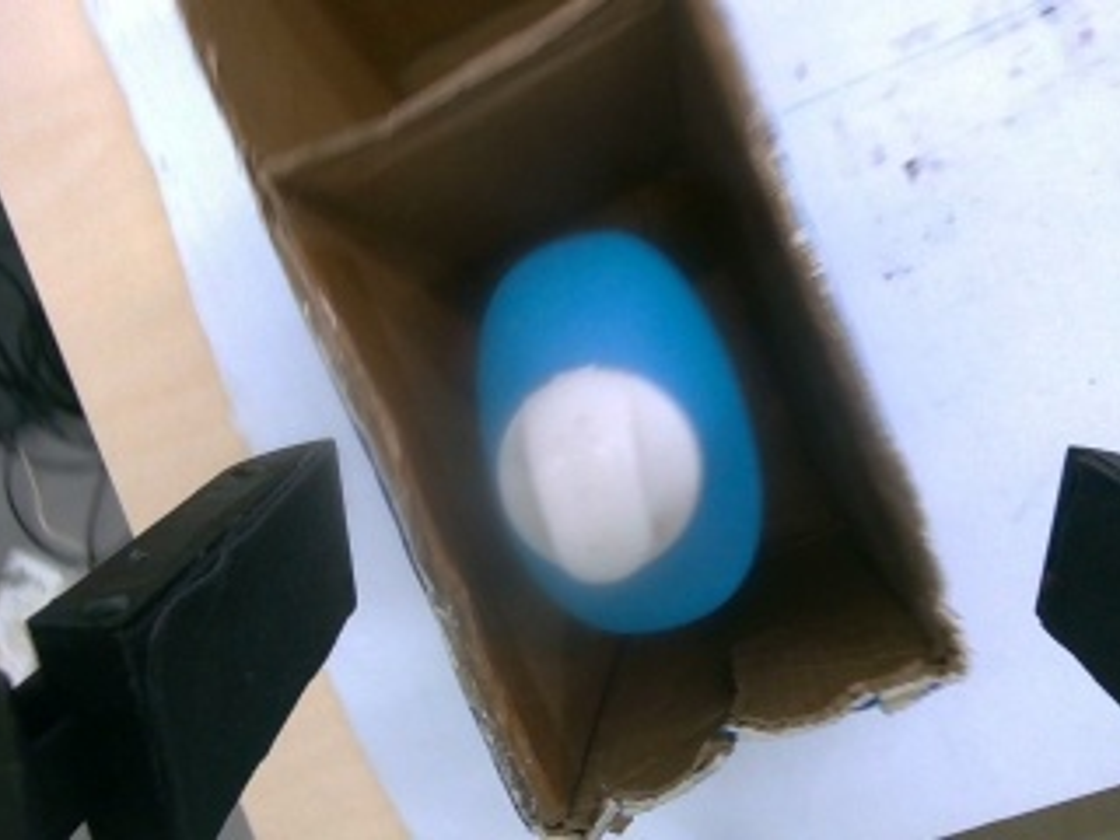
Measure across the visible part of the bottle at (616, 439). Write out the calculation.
Physical span ≈ 7.9 cm
Endpoints: (560, 243), (670, 626)
Span in pixels = √((670 − 560)² + (626 − 243)²) = 398 px
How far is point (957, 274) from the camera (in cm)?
29.6
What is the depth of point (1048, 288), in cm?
29.2
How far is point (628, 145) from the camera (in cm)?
24.4
